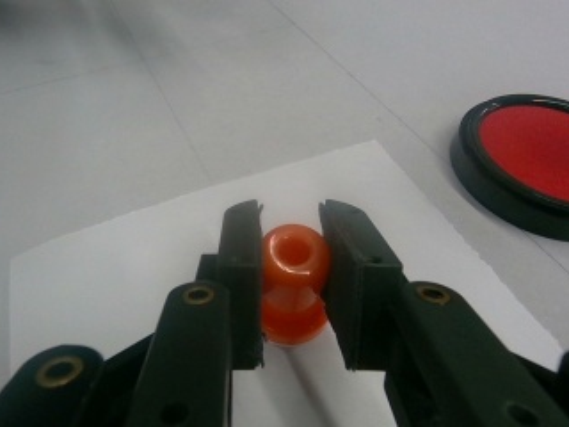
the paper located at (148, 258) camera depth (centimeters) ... 13
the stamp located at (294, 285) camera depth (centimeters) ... 9
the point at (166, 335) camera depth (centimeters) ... 6
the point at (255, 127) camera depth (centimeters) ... 17
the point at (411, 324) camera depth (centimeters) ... 6
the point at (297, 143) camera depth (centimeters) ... 17
